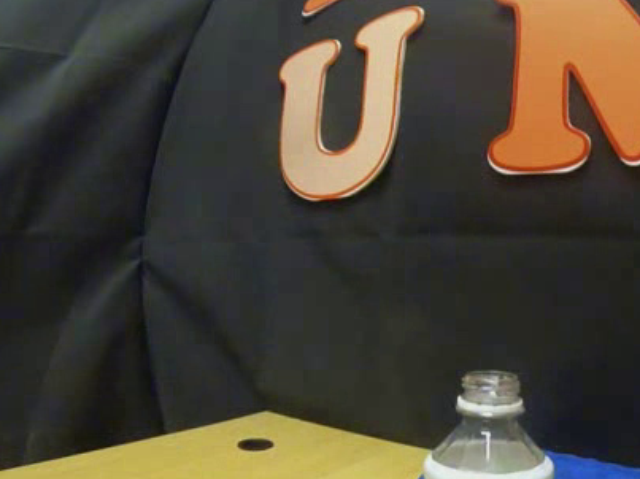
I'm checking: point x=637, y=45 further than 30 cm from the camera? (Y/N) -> Y
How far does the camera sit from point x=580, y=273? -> About 45.7 cm from the camera.
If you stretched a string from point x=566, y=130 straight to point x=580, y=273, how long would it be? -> Close to 17.3 cm.
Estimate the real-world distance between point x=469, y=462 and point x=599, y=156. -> approx 39.1 cm
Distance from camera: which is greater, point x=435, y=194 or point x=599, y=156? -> Point x=435, y=194, by depth.
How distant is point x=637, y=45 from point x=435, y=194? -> Around 29.7 cm.
